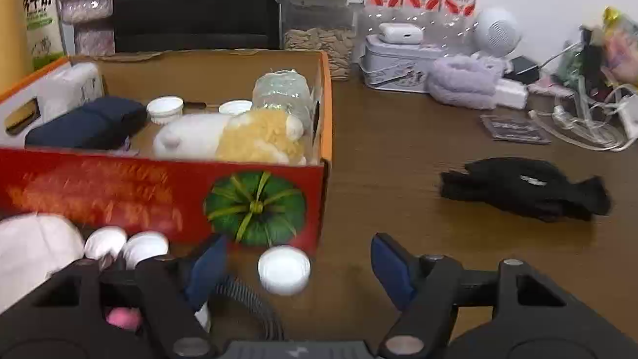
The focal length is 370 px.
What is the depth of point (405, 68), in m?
0.47
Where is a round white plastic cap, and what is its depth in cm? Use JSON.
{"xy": [284, 270], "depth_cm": 20.0}
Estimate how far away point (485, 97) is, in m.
0.43
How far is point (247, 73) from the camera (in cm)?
38.8
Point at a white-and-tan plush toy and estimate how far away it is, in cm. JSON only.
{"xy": [233, 132], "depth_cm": 24.9}
